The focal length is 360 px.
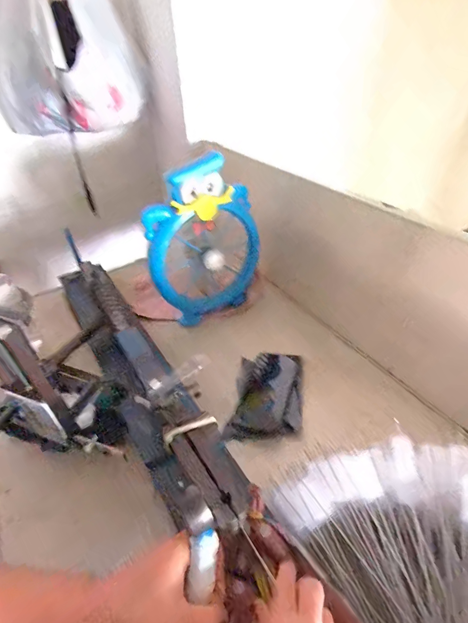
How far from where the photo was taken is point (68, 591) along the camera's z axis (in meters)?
0.298

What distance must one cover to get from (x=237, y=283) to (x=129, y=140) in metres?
0.635

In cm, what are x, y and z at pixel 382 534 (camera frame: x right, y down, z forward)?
(14.9, 22.4, 35.9)

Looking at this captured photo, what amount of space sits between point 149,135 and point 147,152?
7.1 centimetres

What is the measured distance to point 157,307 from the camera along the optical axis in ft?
2.684

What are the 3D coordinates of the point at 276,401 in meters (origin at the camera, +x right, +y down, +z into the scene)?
(0.070, 0.146, 0.583)

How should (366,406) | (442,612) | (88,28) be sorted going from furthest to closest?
(88,28)
(366,406)
(442,612)

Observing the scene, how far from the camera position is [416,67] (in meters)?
1.510

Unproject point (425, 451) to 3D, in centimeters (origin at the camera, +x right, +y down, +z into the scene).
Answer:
(19.0, 13.9, 35.7)

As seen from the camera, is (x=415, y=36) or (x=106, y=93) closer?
(x=106, y=93)

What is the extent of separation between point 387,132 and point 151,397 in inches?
67.97

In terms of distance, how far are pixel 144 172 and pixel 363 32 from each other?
92.8cm

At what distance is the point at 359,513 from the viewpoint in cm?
36.7

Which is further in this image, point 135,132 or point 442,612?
point 135,132

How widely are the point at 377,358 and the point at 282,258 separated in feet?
0.876

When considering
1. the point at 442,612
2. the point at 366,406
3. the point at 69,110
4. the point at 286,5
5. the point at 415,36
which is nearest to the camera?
the point at 442,612

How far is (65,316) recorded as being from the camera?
79.3 centimetres

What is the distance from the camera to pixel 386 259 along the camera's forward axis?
1.879 ft

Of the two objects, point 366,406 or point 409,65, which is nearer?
point 366,406

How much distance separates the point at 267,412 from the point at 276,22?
1.093 meters

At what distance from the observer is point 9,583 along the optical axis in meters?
0.292

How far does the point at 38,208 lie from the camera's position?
3.586ft

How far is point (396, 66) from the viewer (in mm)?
1457
